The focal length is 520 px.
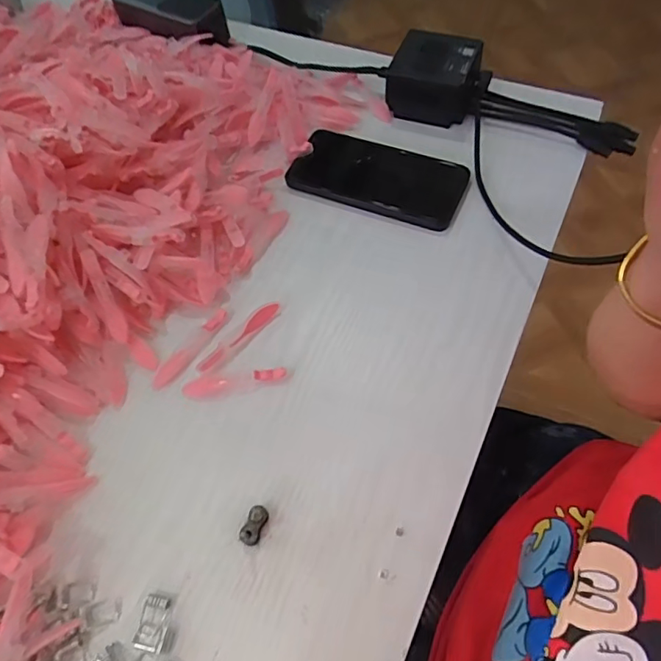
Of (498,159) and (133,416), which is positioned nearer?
(133,416)

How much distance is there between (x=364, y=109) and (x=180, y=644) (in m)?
0.483

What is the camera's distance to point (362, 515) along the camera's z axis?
331mm

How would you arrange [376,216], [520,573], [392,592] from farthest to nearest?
[376,216] > [520,573] > [392,592]

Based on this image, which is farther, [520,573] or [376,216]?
[376,216]

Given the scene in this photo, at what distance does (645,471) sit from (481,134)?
0.360m

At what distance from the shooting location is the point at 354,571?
319 mm

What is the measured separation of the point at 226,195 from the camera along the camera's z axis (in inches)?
17.80

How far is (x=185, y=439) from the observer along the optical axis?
368 millimetres

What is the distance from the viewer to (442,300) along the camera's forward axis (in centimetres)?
41.6

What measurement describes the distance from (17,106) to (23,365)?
0.260m

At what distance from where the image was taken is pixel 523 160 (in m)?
0.479

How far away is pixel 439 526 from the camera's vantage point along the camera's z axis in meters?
0.323

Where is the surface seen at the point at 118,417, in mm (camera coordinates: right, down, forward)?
(-155, 64, 385)

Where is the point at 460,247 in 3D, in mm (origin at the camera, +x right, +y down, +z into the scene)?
(112, -71, 436)

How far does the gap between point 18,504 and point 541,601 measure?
0.347 meters

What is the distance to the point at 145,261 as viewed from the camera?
0.415 meters

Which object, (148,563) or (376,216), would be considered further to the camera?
(376,216)

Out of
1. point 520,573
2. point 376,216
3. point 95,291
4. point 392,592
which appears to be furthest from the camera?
point 376,216

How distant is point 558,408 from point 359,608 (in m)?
0.940

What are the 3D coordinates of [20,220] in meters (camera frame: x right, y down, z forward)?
(-0.233, -0.083, 0.395)

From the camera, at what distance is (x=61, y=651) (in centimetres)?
31.2

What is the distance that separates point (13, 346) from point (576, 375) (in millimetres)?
1142
